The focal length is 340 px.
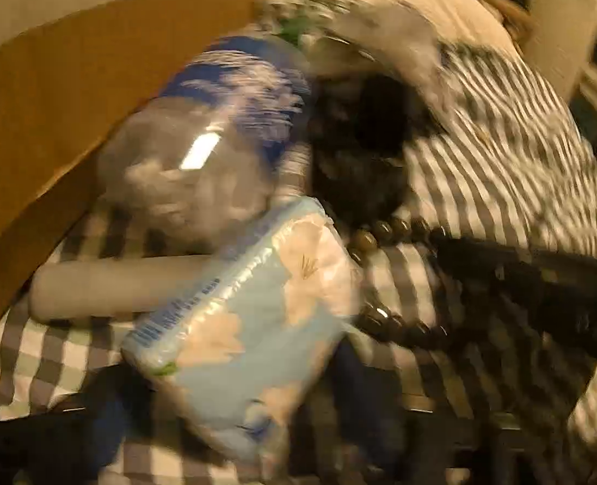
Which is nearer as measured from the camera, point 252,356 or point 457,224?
point 252,356

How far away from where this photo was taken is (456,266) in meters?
0.154

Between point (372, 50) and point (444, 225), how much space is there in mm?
105

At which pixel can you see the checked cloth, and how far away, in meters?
[499, 163], 0.242 meters

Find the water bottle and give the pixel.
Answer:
(211, 135)

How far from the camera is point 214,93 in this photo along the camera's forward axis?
0.347 ft

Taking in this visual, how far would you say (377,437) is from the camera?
64 mm

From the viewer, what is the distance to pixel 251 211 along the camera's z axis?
114 millimetres

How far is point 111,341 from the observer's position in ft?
0.340

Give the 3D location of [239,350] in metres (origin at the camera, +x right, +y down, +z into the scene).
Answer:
(-0.014, 0.027, 0.079)

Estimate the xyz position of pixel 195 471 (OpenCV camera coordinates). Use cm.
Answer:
(-3.0, 7.3, 8.4)

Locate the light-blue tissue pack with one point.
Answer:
(254, 331)

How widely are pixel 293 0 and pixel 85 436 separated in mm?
355

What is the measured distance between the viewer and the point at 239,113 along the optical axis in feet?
0.350

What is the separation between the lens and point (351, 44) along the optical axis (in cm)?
17.2

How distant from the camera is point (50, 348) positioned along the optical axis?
0.093 meters

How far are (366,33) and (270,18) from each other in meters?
0.142

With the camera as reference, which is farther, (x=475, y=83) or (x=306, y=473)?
(x=475, y=83)

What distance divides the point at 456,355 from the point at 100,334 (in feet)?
0.479

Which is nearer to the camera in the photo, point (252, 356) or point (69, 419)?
point (69, 419)
